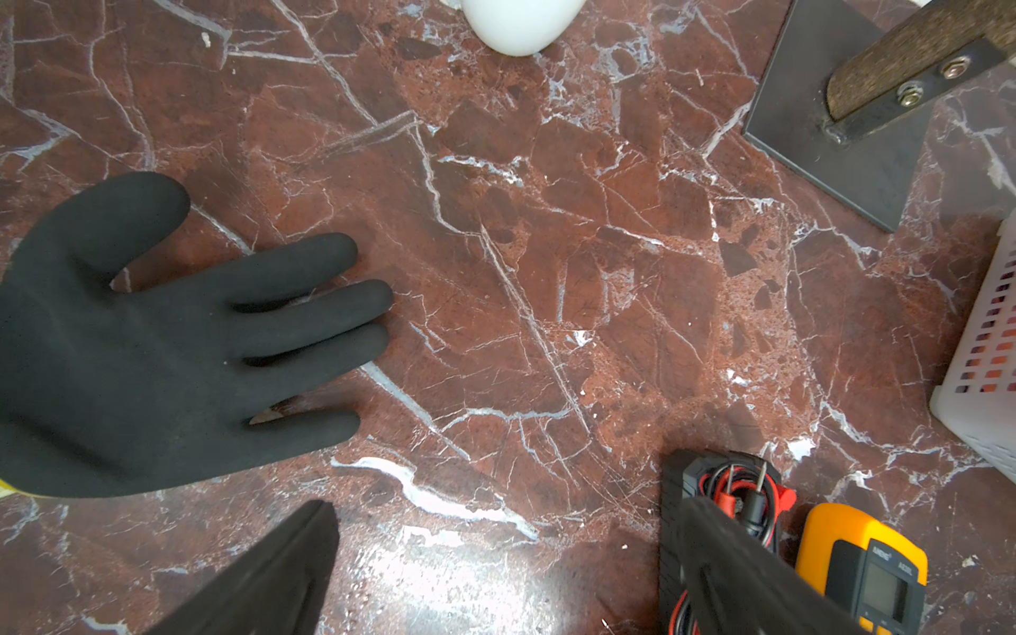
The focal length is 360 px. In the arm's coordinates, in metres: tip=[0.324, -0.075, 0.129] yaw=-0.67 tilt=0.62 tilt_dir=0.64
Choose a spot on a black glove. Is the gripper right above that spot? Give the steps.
Black glove: at (139, 380)
Going straight down, the gripper lands at: (469, 432)
Offset right in the picture ≈ -0.151 m
Offset up in the picture ≈ 0.031 m
Picture right, in the arm's axes = (cos(yaw), sin(yaw)) = (cos(-0.67), sin(-0.67)) = (0.784, -0.621)
Picture up, in the arm's axes = (-sin(yaw), cos(yaw)) = (0.621, 0.784)
Move = offset right × picture right + offset up × picture up = -0.151 × (0.784, -0.621) + 0.031 × (0.621, 0.784) = (-0.099, 0.118) m
New position = tip + move = (0.324, -0.075) + (-0.099, 0.118) = (0.225, 0.043) m
Distance to move = √((-0.099)² + 0.118²) = 0.154 m
Lined up (within 0.02 m)? 0.154 ≥ 0.02, so no
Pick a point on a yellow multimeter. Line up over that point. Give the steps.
Yellow multimeter: at (862, 565)
Going straight down, the gripper lands at: (469, 432)
Offset right in the picture ≈ 0.221 m
Offset up in the picture ≈ -0.069 m
Picture right, in the arm's axes = (cos(yaw), sin(yaw)) = (cos(-0.67), sin(-0.67)) = (0.784, -0.621)
Picture up, in the arm's axes = (-sin(yaw), cos(yaw)) = (0.621, 0.784)
Move = offset right × picture right + offset up × picture up = 0.221 × (0.784, -0.621) + (-0.069) × (0.621, 0.784) = (0.130, -0.191) m
New position = tip + move = (0.324, -0.075) + (0.130, -0.191) = (0.454, -0.266) m
Distance to move = √(0.130² + (-0.191)²) = 0.231 m
Lined up to begin with (within 0.02 m)? 0.231 ≥ 0.02, so no
